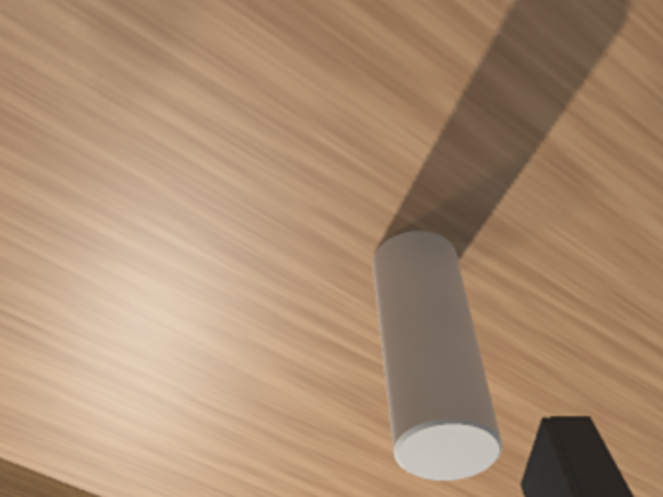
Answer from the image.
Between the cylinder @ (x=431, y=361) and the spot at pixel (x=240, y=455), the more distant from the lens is the spot at pixel (x=240, y=455).
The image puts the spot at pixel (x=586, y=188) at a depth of 20 centimeters.
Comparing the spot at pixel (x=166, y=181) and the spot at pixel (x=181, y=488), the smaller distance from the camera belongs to the spot at pixel (x=166, y=181).
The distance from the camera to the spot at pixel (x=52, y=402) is 25 centimeters.
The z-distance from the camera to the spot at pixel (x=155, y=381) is 24 centimeters.
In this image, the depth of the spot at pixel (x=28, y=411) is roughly 25 centimeters.
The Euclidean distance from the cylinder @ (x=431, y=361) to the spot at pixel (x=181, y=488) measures 16 centimeters.
